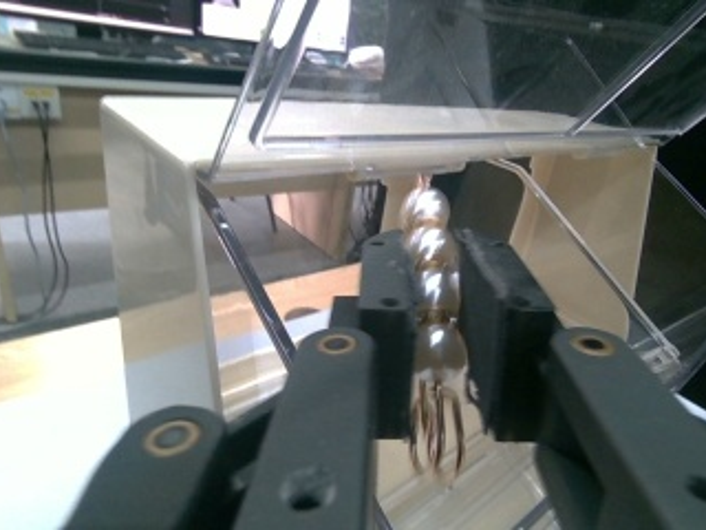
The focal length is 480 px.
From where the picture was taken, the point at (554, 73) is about 0.135 m away.
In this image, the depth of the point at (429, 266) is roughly 0.101 m.
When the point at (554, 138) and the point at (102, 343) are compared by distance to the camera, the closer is the point at (554, 138).
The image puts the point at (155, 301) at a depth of 0.138 m.
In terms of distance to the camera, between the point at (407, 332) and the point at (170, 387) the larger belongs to the point at (170, 387).
